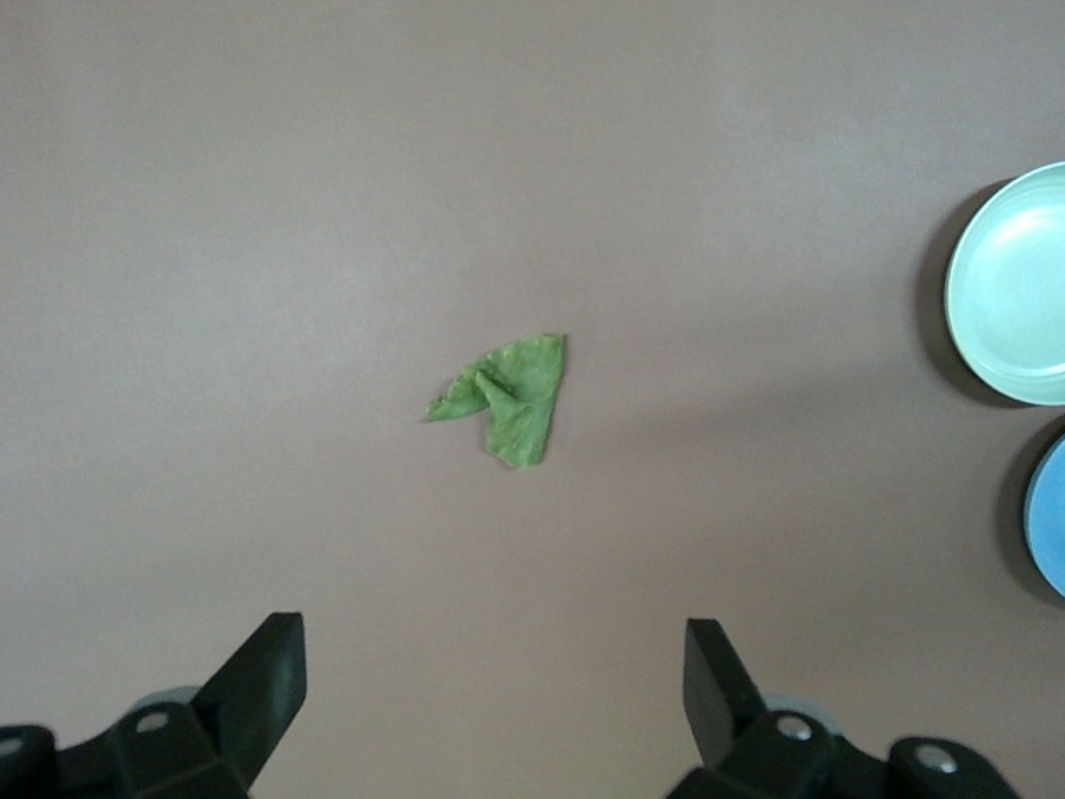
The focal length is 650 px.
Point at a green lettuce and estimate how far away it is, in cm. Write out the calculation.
Pixel: (511, 397)
Opposite edges: (452, 381), (554, 405)
Size in the image = √((554 − 452)² + (405 − 381)²) = 105 px
True size ≈ 8.8 cm
Depth = focal length × true size / size in the image = 650 × 8.8 / 105 = 54.5 cm
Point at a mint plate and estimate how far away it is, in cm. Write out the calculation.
Pixel: (1012, 283)
Opposite edges: (1004, 185), (1004, 395)
Size in the image = 395 − 185 = 210 px
True size ≈ 17.3 cm
Depth = focal length × true size / size in the image = 650 × 17.3 / 210 = 53.5 cm
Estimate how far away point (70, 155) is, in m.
0.52
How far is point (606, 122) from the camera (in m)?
0.53
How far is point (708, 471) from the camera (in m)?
0.57
